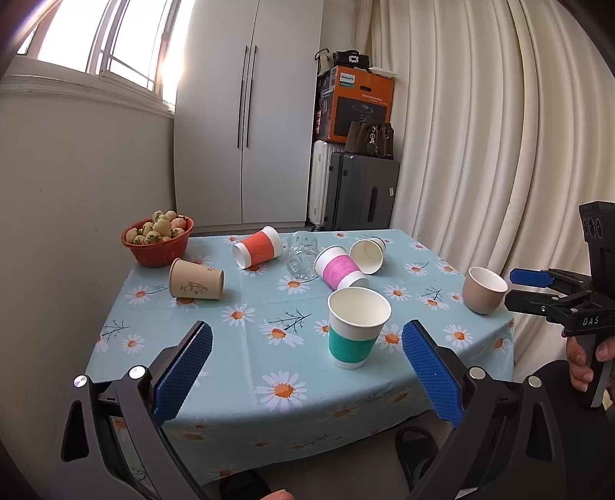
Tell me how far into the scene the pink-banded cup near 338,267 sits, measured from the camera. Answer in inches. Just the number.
16.4
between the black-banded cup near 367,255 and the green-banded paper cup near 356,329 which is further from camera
black-banded cup
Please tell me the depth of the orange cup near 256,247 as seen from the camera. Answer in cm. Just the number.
48.0
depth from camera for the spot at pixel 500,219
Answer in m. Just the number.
0.716
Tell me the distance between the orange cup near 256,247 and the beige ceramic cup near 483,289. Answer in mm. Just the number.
463
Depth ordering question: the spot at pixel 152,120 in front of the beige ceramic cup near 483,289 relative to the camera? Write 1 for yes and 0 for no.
0
